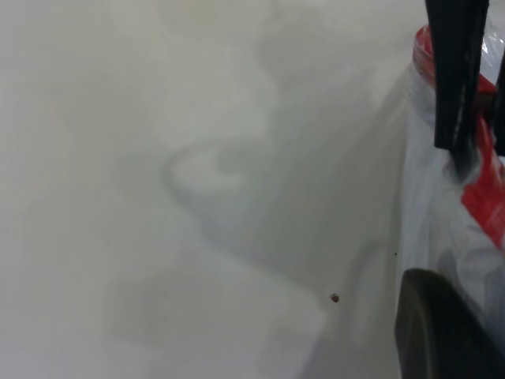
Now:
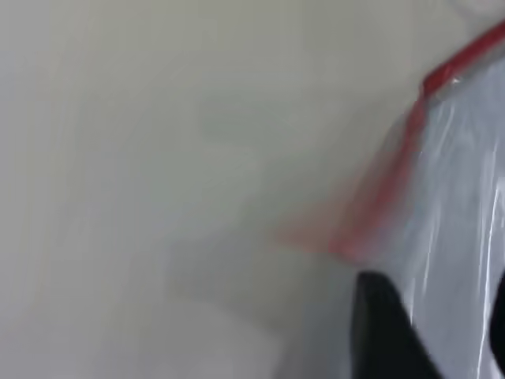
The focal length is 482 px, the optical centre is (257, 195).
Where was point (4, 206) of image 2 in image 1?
out of view
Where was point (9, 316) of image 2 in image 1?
out of view
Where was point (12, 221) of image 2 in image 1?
out of view
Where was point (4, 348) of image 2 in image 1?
out of view
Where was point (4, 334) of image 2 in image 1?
out of view
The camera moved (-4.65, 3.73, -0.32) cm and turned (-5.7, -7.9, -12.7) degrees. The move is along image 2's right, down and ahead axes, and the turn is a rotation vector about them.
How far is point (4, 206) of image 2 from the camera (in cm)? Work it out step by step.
Same point in image 1: out of view, so can't triangulate
Depth ≈ 24.1 cm
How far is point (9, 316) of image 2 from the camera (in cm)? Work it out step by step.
Same point in image 1: out of view, so can't triangulate
Depth ≈ 22.3 cm
